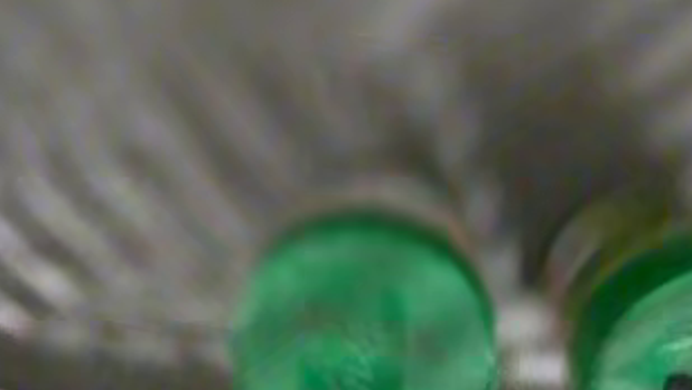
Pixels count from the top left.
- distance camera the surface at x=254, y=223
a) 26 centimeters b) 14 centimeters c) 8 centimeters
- a) 26 centimeters
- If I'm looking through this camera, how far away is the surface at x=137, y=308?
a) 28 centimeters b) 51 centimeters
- a) 28 centimeters
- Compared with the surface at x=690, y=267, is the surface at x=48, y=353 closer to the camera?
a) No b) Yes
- a) No
